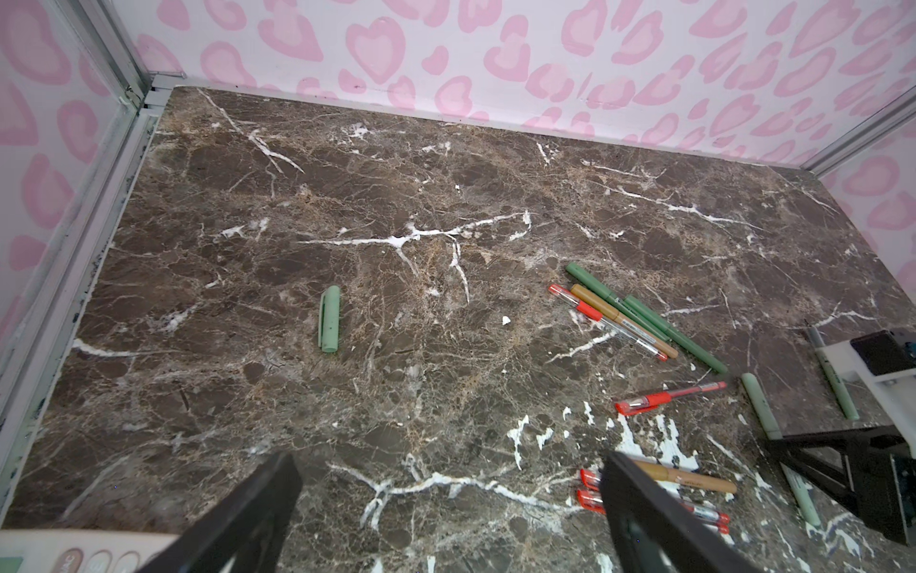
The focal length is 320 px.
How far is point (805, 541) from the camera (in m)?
0.313
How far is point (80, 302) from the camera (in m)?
0.262
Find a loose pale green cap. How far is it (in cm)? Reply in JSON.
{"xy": [329, 319], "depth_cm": 28.9}
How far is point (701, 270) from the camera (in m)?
0.447
